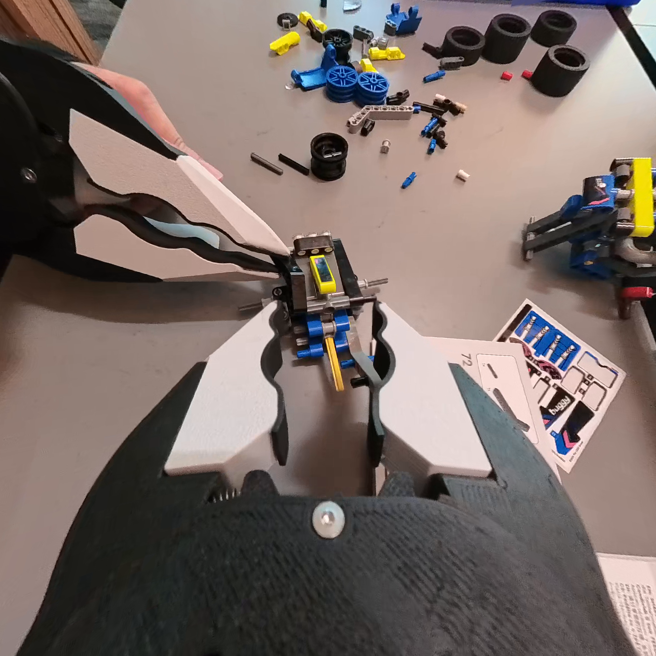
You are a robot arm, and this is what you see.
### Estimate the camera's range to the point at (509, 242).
8.7 inches.

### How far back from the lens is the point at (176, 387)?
3.2 inches.

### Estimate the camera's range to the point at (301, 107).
10.4 inches.

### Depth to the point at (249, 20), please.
12.1 inches.

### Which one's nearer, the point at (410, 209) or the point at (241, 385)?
The point at (241, 385).

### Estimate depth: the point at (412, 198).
9.2 inches.

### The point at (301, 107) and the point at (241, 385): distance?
11.5 inches.

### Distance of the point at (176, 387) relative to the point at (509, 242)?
9.9 inches.

